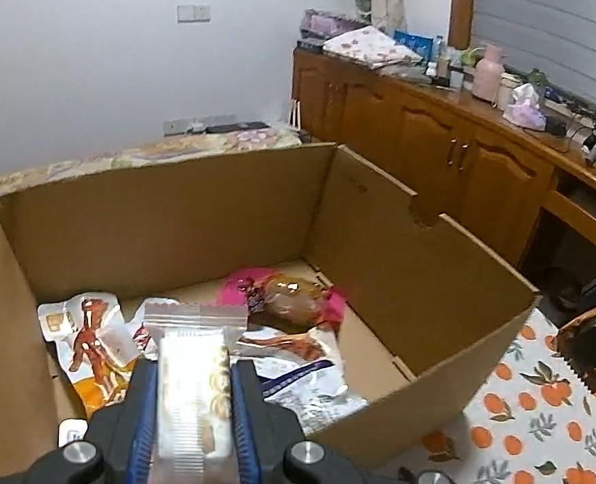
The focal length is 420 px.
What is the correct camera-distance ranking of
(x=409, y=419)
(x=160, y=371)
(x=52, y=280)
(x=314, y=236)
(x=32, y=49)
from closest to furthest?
(x=160, y=371), (x=409, y=419), (x=52, y=280), (x=314, y=236), (x=32, y=49)

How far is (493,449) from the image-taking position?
0.275 meters

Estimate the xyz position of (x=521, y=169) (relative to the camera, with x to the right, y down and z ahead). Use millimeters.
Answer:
(784, -249, 1279)

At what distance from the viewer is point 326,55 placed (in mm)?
1995

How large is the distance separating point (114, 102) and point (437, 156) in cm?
150.1

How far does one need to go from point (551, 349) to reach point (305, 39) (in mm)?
2135

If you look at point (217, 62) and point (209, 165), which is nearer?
point (209, 165)

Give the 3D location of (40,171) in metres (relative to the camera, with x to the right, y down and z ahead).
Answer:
(-0.795, -0.236, 1.118)

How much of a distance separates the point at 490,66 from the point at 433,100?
1.098ft

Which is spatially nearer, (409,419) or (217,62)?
(409,419)

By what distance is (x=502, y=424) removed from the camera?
294 millimetres

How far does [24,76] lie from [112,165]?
88.0 cm

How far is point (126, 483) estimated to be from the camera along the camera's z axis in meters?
0.065

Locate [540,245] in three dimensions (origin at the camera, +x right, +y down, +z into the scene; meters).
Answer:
(0.930, 0.000, 1.384)

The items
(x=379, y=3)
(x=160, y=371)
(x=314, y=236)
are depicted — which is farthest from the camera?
(x=379, y=3)

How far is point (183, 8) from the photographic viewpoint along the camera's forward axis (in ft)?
5.757

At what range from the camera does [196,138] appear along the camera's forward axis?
1.425m

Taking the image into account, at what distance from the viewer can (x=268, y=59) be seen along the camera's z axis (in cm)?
216.3

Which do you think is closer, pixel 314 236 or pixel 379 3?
pixel 314 236

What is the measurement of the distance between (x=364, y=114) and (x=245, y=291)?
67.22 inches

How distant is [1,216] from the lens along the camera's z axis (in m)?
0.248

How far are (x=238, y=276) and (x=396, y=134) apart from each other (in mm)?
1544

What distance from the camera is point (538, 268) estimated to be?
1.477m
